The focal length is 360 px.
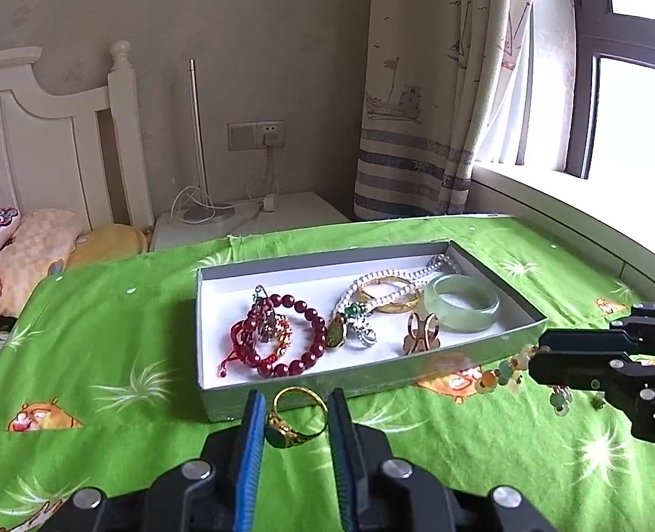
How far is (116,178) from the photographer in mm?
946

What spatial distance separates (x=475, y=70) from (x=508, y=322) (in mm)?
552

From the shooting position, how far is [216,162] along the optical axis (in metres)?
1.069

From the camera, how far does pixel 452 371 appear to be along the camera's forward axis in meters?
0.268

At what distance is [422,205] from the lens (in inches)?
37.01

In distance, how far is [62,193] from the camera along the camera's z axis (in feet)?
2.875

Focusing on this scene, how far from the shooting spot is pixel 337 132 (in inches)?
46.03

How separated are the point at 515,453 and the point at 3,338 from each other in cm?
87.3

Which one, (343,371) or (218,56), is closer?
(343,371)

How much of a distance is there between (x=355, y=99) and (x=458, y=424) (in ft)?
3.706

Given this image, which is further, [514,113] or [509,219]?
[514,113]

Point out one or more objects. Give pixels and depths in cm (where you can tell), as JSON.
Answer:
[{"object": "red bead bracelet", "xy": [281, 338]}, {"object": "green bedspread", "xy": [110, 338], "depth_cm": 29.1}, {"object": "gold ring", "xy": [296, 418]}, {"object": "shallow grey tray", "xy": [205, 338]}]

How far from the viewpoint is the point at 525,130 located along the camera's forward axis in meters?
0.789

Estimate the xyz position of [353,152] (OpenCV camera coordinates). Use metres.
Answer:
(0.093, -0.396, 1.218)

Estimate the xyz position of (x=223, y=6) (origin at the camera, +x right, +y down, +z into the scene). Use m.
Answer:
(-0.285, -0.794, 0.857)

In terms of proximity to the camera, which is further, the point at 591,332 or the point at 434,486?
the point at 591,332

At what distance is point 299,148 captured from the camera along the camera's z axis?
114.9 cm

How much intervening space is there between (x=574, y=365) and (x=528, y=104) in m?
0.863
